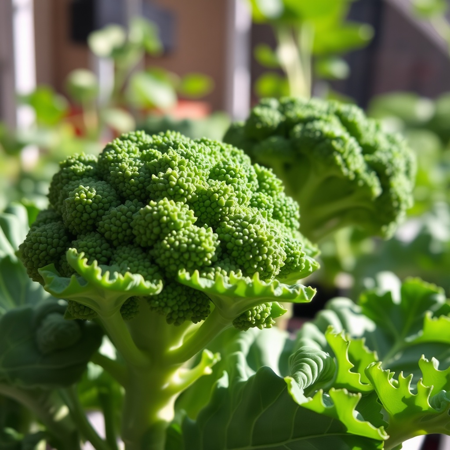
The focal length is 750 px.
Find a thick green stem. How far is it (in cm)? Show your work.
Location: (296, 56)
Edge pixels: (292, 29), (301, 96)
Apparent size = sqrt((301 - 292)^2 + (96 - 29)^2) = 68 px
Actual size ≈ 8.9 cm
Distance = focal length * actual size / apparent size = 750 * 8.9 / 68 = 98.2 cm
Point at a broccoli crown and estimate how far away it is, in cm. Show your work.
Location: (169, 221)
Edge pixels: (41, 214), (297, 228)
Apparent size = sqrt((297 - 41)^2 + (228 - 214)^2) = 256 px
Actual size ≈ 12.5 cm
Distance = focal length * actual size / apparent size = 750 * 12.5 / 256 = 36.6 cm
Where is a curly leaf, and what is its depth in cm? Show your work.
Location: (244, 291)
Edge pixels: (177, 279), (313, 296)
Apparent size = sqrt((313 - 177)^2 + (296 - 279)^2) = 137 px
Actual size ≈ 6.0 cm
Distance = focal length * actual size / apparent size = 750 * 6.0 / 137 = 32.8 cm
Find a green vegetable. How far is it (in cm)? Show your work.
Location: (331, 163)
Edge pixels: (249, 116), (408, 208)
Apparent size = sqrt((408 - 249)^2 + (208 - 116)^2) = 184 px
Actual size ≈ 11.6 cm
Distance = focal length * actual size / apparent size = 750 * 11.6 / 184 = 47.3 cm
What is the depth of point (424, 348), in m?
0.442
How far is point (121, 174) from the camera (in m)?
0.377
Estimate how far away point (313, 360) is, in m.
0.367
